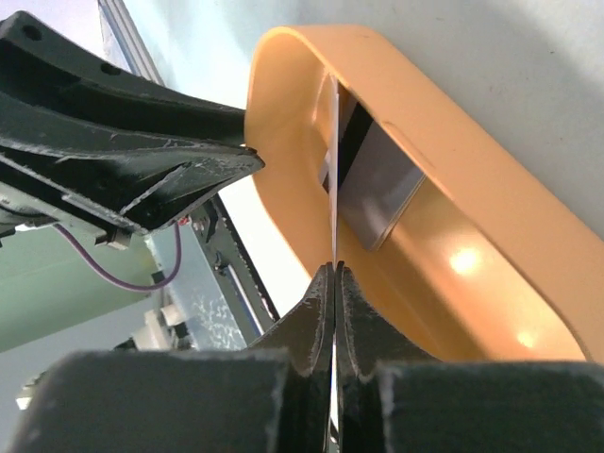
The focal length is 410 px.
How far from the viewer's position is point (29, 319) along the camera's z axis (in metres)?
1.78

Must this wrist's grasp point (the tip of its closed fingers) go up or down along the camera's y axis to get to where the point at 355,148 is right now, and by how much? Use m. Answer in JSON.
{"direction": "up", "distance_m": 0.054}

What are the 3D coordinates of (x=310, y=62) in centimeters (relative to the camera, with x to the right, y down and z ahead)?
(0.4, -7.7, 19.2)

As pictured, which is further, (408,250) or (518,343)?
(408,250)

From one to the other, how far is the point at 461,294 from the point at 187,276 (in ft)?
1.88

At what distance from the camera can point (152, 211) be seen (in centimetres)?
23.5

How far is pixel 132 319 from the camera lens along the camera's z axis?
205.5 cm

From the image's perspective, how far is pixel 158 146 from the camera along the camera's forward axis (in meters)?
0.20

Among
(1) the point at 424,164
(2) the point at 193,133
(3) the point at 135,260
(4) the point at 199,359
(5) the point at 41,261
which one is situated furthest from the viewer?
(3) the point at 135,260

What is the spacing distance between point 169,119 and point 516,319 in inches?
7.46

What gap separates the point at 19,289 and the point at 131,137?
68.30 inches

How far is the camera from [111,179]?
0.22 meters

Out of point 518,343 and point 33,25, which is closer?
point 518,343

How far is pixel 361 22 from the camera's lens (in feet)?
0.58

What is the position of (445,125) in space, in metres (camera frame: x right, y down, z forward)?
(0.047, -0.033, 0.129)

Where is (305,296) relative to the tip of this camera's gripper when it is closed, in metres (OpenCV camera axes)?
(-0.011, 0.002, -0.039)

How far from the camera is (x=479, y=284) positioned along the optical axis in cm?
16.0

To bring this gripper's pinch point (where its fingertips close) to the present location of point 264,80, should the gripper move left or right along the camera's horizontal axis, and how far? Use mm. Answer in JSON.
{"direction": "left", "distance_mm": 29}

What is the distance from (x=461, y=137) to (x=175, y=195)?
0.523 ft

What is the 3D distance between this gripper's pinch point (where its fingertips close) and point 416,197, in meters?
0.05

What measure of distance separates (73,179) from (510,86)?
0.642 ft

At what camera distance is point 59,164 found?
20.1 cm

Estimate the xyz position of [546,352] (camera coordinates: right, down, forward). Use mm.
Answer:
(91, 47, 142)

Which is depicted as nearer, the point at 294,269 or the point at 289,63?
the point at 289,63

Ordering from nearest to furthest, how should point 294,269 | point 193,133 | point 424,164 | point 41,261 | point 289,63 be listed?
point 424,164 → point 289,63 → point 193,133 → point 294,269 → point 41,261

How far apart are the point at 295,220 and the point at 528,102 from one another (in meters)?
0.13

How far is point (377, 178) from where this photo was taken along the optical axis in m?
0.19
